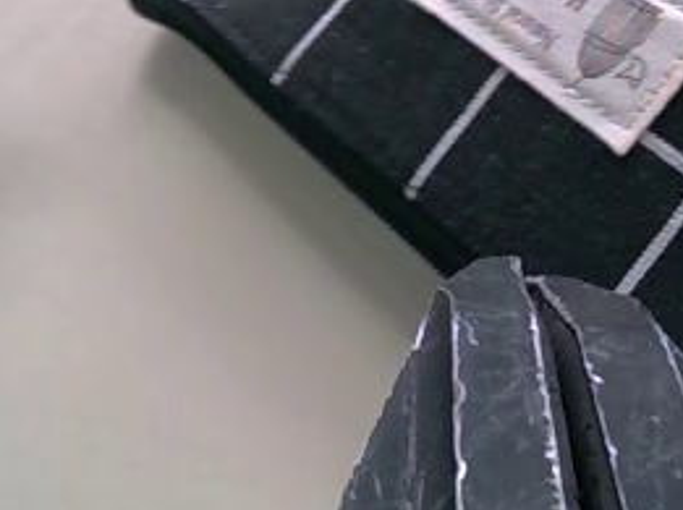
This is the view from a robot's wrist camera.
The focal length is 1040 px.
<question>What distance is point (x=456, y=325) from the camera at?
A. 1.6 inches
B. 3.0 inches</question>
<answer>B. 3.0 inches</answer>
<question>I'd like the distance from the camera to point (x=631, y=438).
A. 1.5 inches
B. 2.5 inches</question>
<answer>B. 2.5 inches</answer>
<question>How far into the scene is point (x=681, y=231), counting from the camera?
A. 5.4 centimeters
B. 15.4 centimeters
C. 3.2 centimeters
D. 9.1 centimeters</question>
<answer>B. 15.4 centimeters</answer>
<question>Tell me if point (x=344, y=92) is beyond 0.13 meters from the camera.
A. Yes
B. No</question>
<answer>A. Yes</answer>
